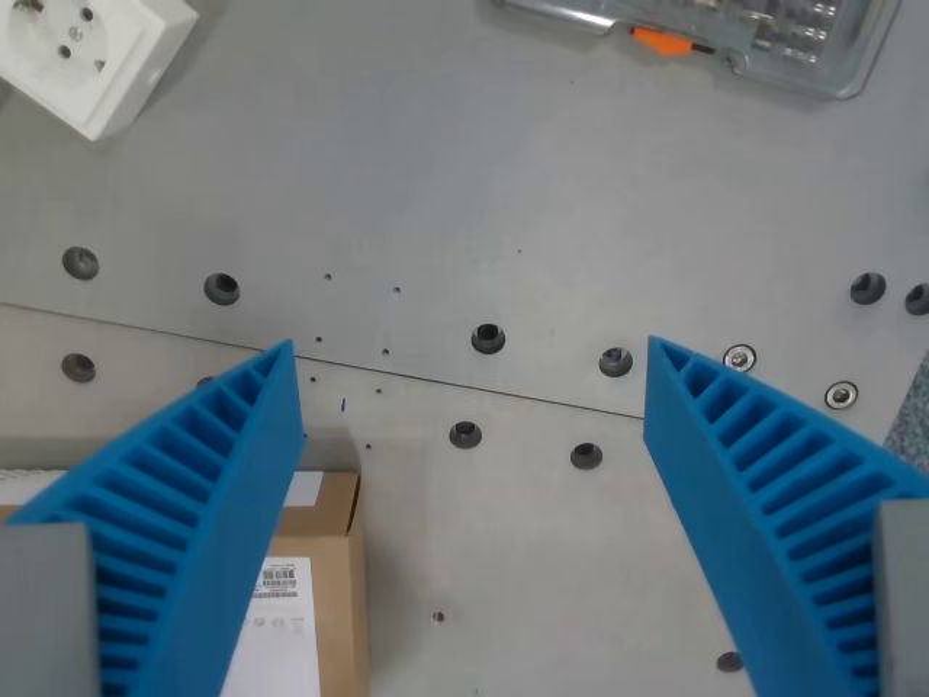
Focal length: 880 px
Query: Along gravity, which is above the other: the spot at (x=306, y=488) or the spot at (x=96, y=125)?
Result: The spot at (x=96, y=125).
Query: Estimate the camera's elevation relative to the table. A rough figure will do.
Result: 17 inches.
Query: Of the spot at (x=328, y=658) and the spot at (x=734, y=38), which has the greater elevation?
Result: The spot at (x=328, y=658).
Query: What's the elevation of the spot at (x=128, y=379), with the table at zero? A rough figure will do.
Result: 0 inches.
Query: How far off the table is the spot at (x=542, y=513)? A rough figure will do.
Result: 0 inches.
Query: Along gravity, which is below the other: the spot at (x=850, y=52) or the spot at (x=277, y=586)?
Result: The spot at (x=850, y=52).
